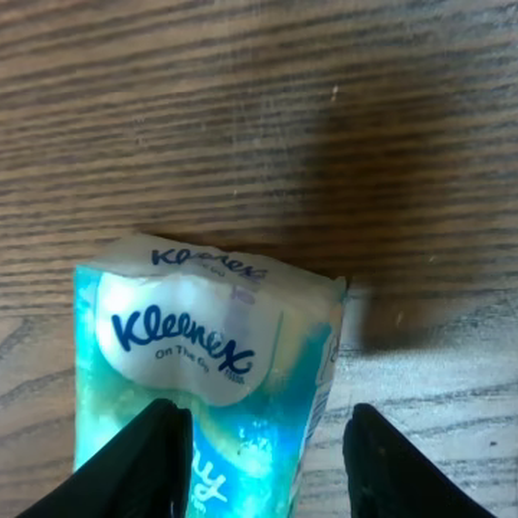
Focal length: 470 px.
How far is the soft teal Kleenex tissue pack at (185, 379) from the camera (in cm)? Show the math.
Actual size ~ 5.1 cm
Edges: (78, 360), (324, 404)
Size in the image = sqrt((324 - 78)**2 + (404 - 360)**2) = 250 px
Distance = focal length * actual size / size in the image = 470 * 5.1 / 250 = 9.6 cm
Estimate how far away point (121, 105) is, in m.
0.102
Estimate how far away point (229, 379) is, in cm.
9.0
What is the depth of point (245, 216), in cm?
10.5
